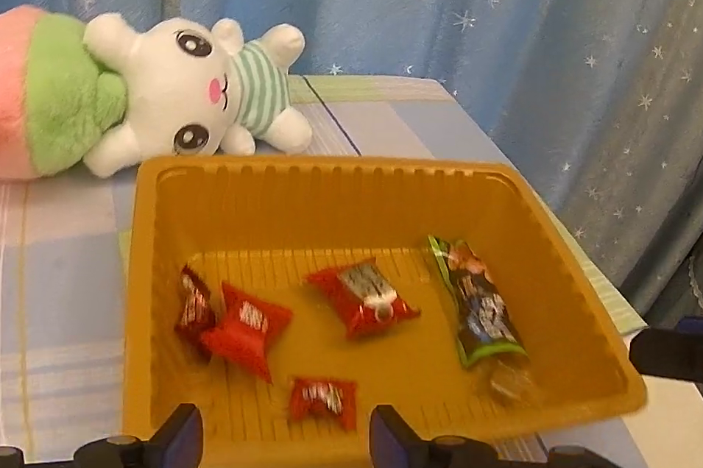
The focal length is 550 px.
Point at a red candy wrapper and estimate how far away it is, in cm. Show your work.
Position in the image: (365, 299)
Edges: (341, 266), (386, 328)
Size in pixels = √((386 − 341)² + (328 − 266)²) = 77 px
Physical size ≈ 4.8 cm
Distance from the camera = focal length × physical size ÷ size in pixels = 550 × 4.8 ÷ 77 = 34.3 cm
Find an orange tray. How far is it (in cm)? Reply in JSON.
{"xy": [258, 223], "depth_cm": 37.5}
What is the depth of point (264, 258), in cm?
38.5
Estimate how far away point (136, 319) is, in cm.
25.6
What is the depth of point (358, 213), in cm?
38.3
